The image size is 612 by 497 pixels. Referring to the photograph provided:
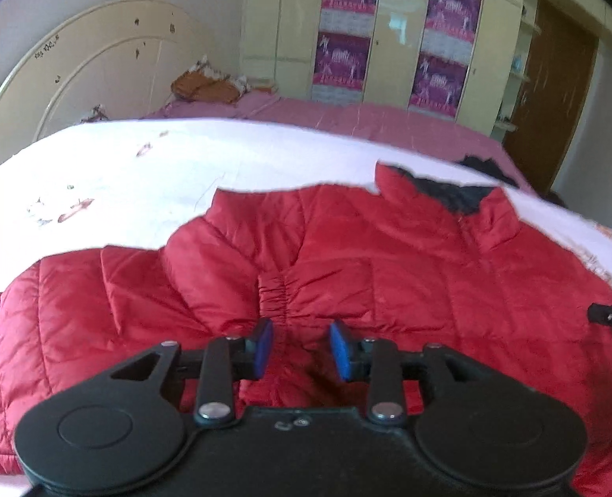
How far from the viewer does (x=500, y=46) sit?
131.4cm

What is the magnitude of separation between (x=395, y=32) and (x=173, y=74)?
1441 millimetres

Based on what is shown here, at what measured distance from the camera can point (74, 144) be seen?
328 millimetres

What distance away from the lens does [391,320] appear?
0.151 metres

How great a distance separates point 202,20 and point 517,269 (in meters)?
1.775

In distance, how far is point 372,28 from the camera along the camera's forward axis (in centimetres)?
151.1

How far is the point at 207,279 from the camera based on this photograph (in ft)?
0.501

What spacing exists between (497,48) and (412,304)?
2.279 m

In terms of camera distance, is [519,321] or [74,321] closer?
[74,321]

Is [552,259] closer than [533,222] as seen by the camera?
Yes

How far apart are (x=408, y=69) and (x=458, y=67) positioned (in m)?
0.380

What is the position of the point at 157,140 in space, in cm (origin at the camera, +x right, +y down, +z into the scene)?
(-19.5, -14.4, 32.6)

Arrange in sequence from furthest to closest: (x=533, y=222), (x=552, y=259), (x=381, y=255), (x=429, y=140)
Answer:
(x=429, y=140)
(x=533, y=222)
(x=552, y=259)
(x=381, y=255)

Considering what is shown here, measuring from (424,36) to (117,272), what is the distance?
7.138 feet

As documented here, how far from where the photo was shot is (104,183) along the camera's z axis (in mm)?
254

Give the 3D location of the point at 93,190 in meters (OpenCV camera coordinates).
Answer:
(-0.227, -0.064, 0.245)

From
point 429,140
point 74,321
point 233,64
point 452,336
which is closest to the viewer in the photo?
point 74,321

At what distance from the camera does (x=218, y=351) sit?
86 millimetres

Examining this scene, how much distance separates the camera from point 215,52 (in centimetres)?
142.1

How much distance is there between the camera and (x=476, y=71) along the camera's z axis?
151.6 centimetres

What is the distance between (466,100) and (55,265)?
2331 mm

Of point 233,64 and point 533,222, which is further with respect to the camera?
point 233,64

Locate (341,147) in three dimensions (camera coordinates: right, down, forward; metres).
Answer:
(0.045, -0.128, 0.351)
